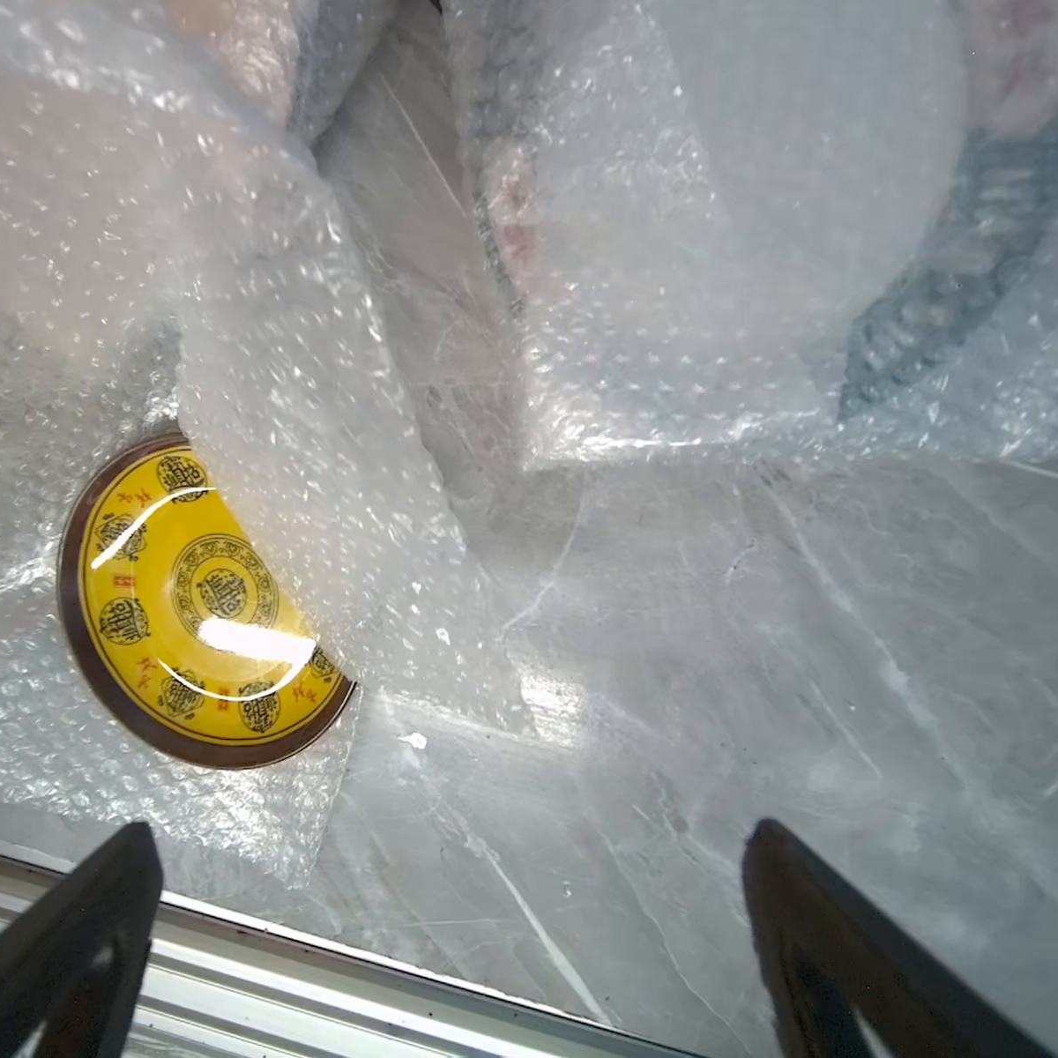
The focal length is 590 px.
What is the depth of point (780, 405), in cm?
19.1
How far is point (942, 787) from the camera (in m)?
0.26
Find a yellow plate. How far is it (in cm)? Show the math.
Location: (206, 666)
Opposite edges: (87, 488), (273, 760)
Size in the image = √((273 − 87)² + (760 − 488)²) = 330 px
Actual size ≈ 14.9 cm
Distance = focal length × actual size ÷ size in the image = 590 × 14.9 ÷ 330 = 26.6 cm
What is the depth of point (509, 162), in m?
0.21
